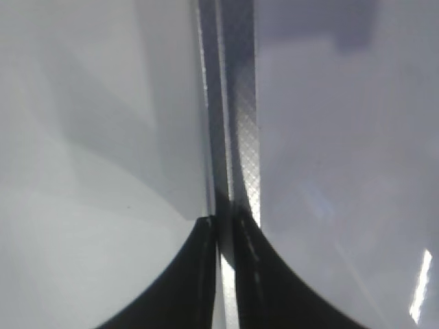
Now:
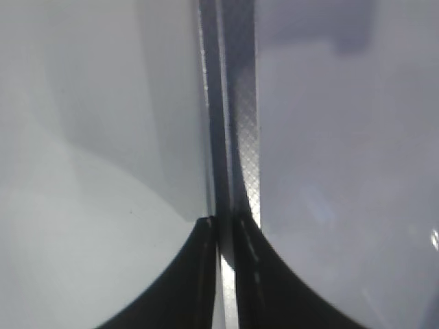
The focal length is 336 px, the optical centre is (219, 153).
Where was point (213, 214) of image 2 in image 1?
moved
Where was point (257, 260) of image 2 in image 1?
on the gripper
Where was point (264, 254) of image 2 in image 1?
on the gripper
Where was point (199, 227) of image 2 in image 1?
on the gripper
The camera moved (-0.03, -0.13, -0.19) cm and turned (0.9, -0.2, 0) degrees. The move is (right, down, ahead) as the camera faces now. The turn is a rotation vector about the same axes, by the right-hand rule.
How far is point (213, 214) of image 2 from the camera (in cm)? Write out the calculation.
In image 1: it moved, so can't triangulate
Estimated depth ≈ 11.0 cm
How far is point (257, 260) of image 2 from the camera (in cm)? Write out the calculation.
In image 1: it moves with the camera, so can't triangulate
Estimated depth ≈ 8.7 cm
